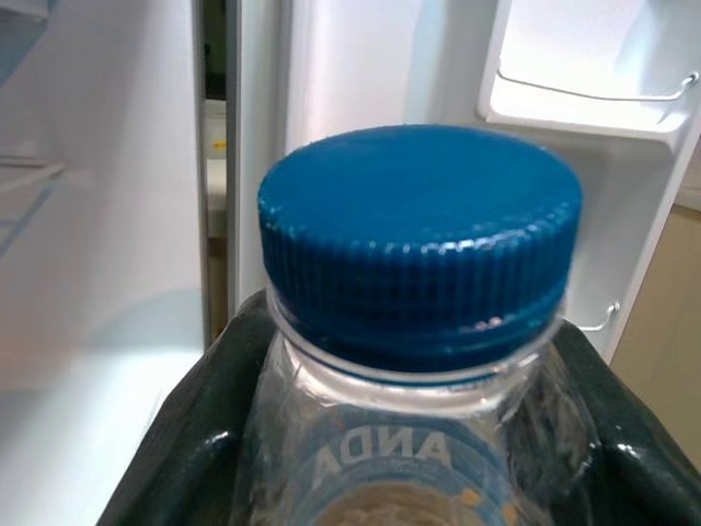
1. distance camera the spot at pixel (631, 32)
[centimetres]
31.8 centimetres.
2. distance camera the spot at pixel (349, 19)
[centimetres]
29.1 centimetres.
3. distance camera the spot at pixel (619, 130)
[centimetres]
31.9 centimetres.
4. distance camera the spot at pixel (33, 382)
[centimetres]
33.4 centimetres.
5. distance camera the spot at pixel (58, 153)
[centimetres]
29.4 centimetres.
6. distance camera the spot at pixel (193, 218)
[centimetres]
32.9 centimetres.
